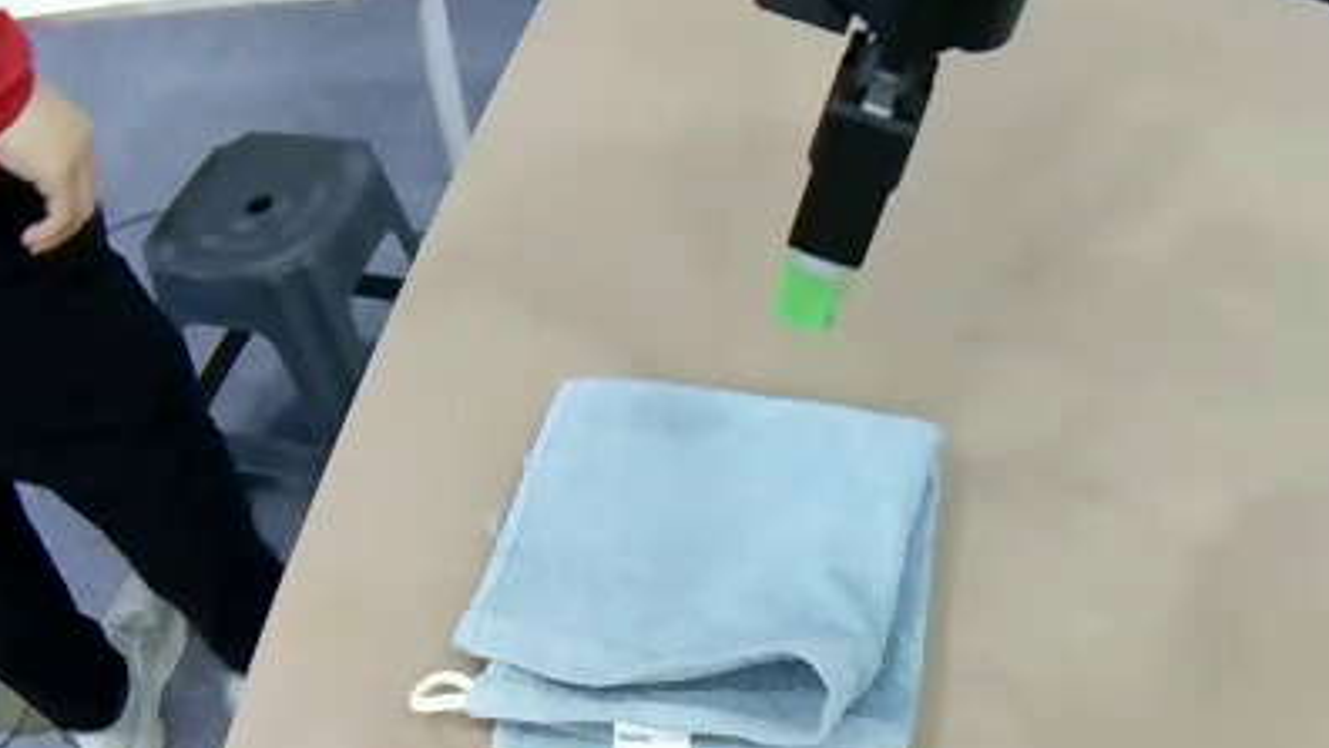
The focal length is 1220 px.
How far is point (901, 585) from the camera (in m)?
0.52
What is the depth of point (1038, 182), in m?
0.68
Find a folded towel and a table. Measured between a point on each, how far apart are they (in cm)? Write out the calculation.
Folded towel: pixel (729, 581), depth ~ 52.0 cm
Table: pixel (1283, 504), depth ~ 55.8 cm
Difference across the image ~ 26.2 cm
Depth difference = 55.8 - 52.0 = 3.8 cm
Distance = sqrt(difference across the image**2 + depth difference**2) = sqrt(26.2**2 + 3.8**2) = 26.5 cm
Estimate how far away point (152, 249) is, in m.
1.29
